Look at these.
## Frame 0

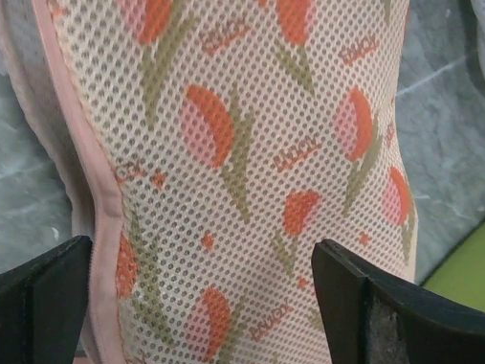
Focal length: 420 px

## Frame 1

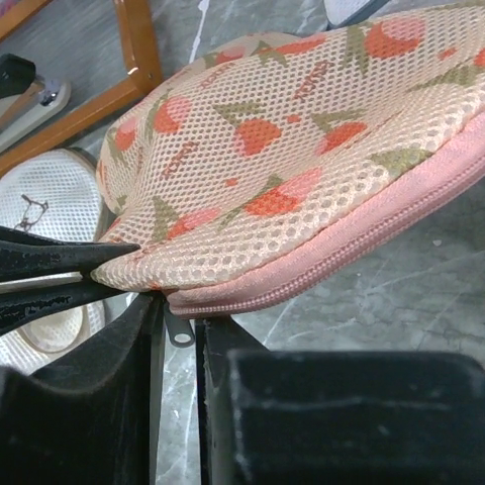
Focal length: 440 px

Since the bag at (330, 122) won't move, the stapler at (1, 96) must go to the right in the image to meet it.
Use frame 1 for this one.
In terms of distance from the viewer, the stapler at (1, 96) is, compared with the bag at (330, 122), farther.
